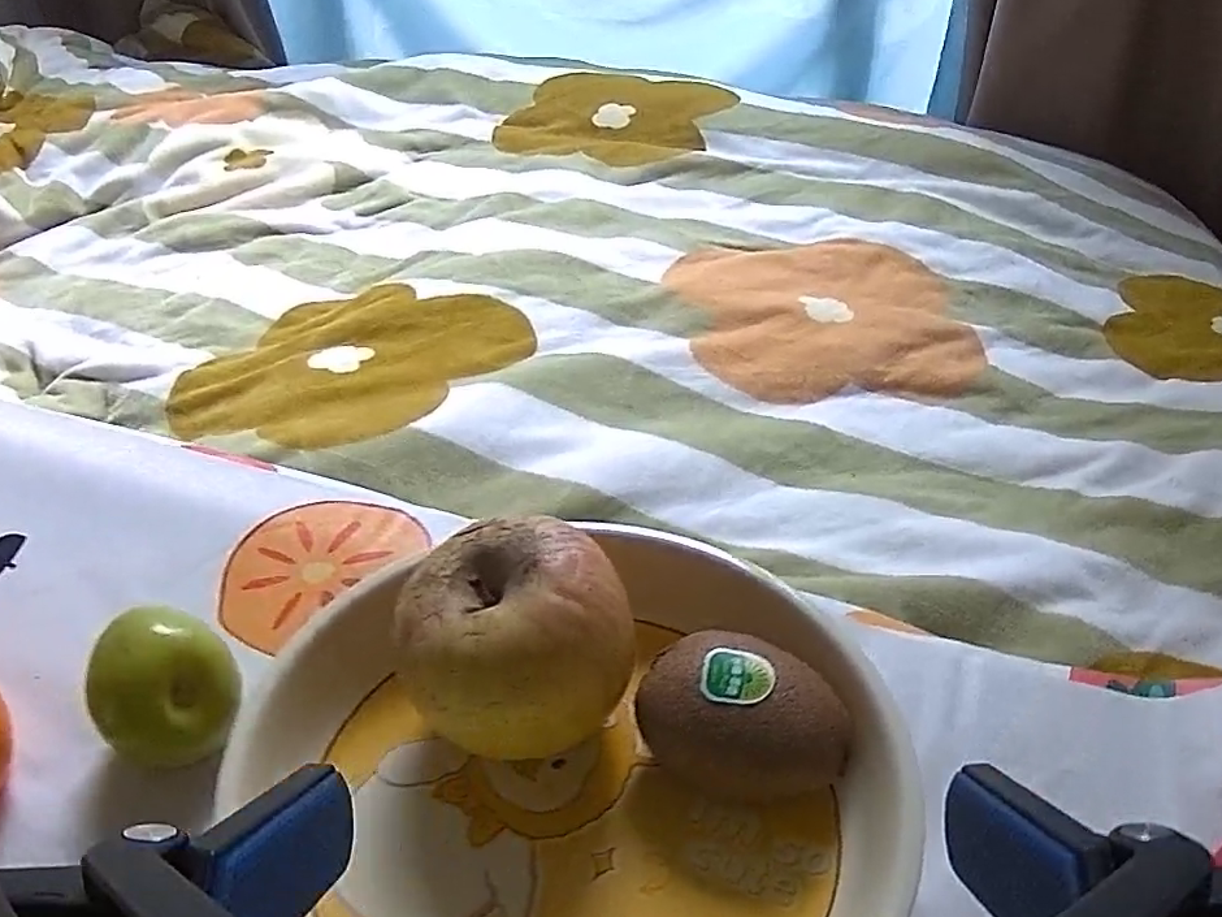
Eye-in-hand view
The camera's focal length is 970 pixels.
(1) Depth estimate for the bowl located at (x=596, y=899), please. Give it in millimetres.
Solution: 268
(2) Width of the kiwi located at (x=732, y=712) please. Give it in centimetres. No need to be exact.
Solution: 7
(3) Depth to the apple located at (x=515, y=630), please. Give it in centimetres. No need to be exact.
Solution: 26
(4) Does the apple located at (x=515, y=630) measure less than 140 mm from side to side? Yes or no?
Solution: yes
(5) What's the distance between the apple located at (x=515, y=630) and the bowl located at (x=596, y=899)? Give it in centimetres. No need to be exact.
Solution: 8
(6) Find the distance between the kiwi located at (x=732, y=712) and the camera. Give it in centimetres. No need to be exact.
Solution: 27
